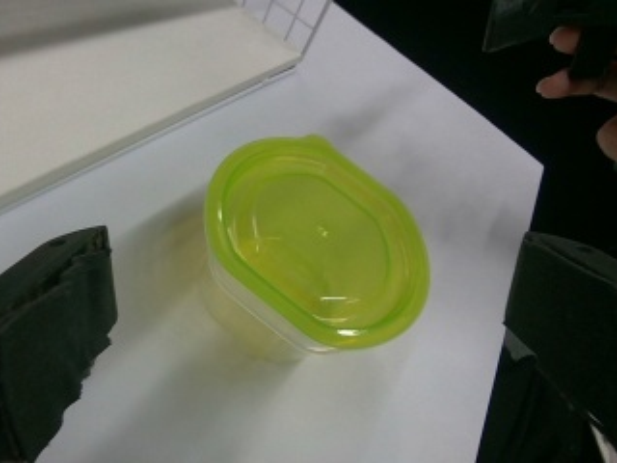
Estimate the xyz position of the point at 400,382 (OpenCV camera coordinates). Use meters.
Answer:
(0.048, 0.081, 0.227)

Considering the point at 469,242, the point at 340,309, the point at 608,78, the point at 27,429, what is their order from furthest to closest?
the point at 469,242 → the point at 608,78 → the point at 340,309 → the point at 27,429

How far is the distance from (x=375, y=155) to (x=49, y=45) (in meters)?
0.24

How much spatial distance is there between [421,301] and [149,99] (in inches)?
7.56

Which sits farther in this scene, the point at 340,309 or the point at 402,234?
the point at 402,234

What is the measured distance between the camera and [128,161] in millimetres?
227

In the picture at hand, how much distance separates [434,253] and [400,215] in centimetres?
11.7

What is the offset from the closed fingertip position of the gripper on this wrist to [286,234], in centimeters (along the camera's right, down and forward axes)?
(-1.0, -0.5, 6.5)

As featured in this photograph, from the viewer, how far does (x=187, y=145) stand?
0.840 ft

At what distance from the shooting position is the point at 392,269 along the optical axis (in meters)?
0.19

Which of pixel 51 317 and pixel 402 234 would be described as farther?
pixel 402 234

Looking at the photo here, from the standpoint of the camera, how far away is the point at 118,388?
160 mm

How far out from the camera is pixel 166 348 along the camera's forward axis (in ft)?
0.59

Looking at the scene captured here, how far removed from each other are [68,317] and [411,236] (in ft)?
0.51

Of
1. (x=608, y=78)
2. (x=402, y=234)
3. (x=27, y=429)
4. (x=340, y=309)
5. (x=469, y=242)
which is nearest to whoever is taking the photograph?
(x=27, y=429)

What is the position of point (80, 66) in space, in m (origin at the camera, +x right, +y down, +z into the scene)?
(-0.135, -0.097, 0.233)

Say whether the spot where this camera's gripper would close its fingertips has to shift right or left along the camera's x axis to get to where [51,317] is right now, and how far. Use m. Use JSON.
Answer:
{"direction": "left", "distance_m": 0.043}

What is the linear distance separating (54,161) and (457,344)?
9.77 inches

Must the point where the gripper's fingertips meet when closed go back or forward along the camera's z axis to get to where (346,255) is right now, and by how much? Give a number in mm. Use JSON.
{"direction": "forward", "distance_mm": 73}

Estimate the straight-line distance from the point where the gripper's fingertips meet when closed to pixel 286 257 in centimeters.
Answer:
5.9

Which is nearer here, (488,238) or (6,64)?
(6,64)

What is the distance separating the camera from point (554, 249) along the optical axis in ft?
0.27

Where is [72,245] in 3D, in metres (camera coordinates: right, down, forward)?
(-0.046, 0.003, 0.078)

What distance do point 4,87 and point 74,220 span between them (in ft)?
0.27

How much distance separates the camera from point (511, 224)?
1.246 feet

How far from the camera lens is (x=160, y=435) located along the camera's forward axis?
0.16m

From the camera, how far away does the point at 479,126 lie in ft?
1.53
